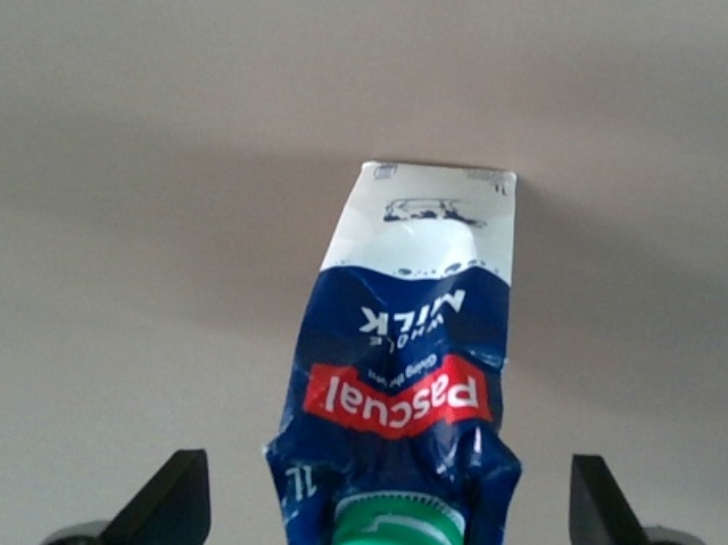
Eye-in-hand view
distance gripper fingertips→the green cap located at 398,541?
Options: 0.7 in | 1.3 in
1.3 in
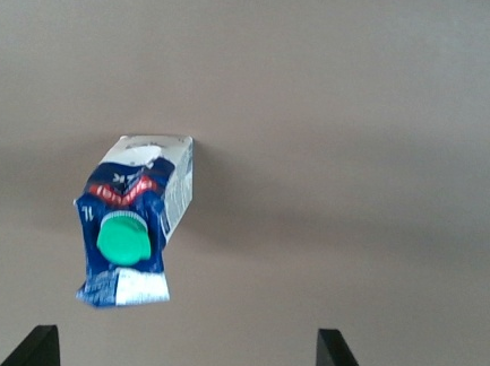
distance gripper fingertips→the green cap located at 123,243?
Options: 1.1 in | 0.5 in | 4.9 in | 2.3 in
4.9 in
